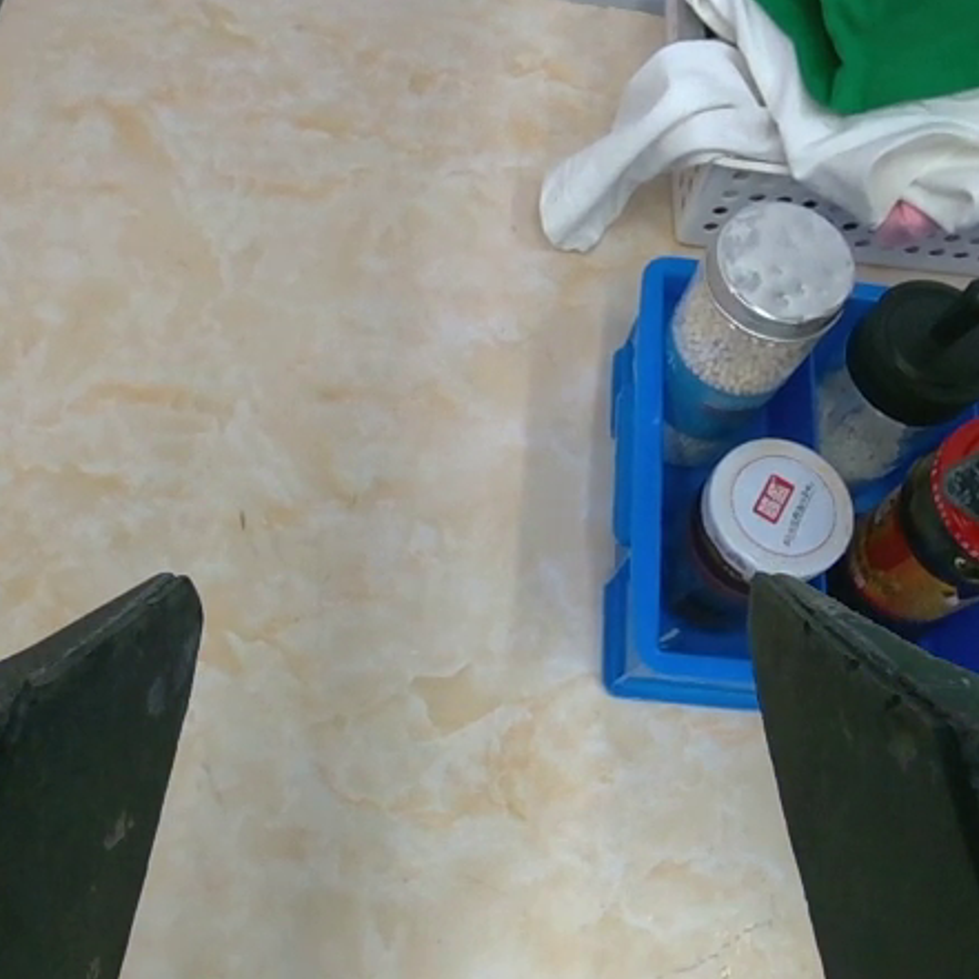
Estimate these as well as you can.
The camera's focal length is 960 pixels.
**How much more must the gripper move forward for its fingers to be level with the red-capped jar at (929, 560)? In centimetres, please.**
~14.0 cm.

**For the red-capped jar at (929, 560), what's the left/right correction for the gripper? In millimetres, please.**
Right 184 mm.

